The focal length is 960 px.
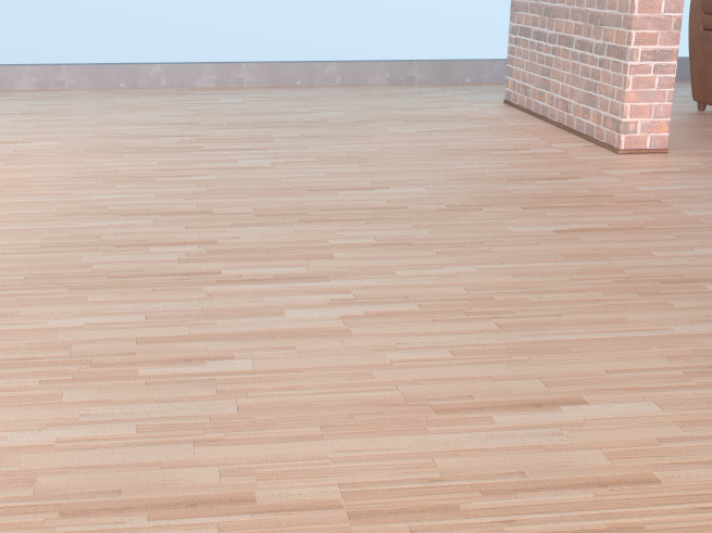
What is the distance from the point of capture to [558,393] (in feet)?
5.79

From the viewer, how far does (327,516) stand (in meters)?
1.36

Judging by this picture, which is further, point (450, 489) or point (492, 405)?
point (492, 405)

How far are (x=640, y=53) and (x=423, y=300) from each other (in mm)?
2039

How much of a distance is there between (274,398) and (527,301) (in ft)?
2.50

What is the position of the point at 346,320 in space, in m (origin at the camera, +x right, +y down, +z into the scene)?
(-0.02, 0.12, 2.08)

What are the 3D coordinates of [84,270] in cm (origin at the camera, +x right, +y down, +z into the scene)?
(-68, 1, 237)

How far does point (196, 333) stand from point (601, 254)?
1.16m

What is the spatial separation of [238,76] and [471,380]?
4.24 meters

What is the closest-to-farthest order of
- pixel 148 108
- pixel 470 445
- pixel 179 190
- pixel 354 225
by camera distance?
pixel 470 445
pixel 354 225
pixel 179 190
pixel 148 108

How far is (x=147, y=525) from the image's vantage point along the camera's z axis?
1323 mm

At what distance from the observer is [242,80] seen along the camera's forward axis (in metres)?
5.73

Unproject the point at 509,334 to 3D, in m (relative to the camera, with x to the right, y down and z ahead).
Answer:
(0.32, 0.14, 2.03)

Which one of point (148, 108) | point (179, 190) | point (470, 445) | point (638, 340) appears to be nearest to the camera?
point (470, 445)

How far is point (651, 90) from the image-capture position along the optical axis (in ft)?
12.6

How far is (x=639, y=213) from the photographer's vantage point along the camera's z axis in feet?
9.88

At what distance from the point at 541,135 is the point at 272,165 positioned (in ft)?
4.39

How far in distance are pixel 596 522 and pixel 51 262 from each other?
1.58 metres

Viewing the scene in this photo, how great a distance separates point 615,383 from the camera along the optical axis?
1814 millimetres

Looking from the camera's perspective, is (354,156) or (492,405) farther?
(354,156)

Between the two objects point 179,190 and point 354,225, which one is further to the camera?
point 179,190

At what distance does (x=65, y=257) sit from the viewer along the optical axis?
2.47 metres

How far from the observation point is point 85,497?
139 cm
